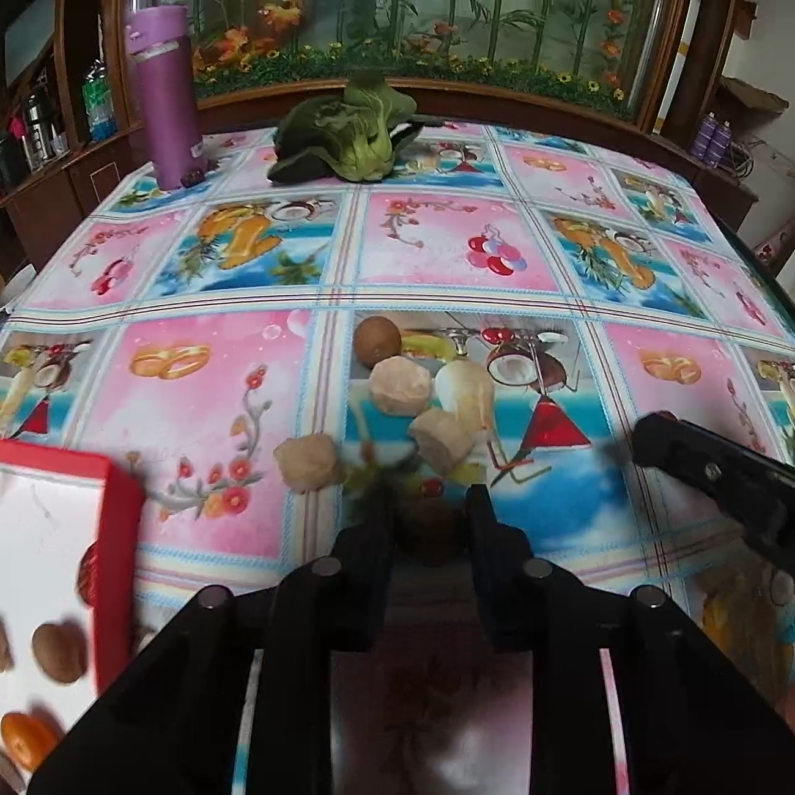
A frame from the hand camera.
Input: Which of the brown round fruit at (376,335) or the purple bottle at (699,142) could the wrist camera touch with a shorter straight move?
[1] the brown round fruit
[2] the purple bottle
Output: [1]
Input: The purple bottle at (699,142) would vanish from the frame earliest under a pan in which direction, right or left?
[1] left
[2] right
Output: [1]
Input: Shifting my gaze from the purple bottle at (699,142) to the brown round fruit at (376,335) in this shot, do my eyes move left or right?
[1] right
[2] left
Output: [2]
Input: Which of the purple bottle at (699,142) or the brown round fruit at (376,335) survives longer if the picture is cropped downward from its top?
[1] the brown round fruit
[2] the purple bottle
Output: [1]
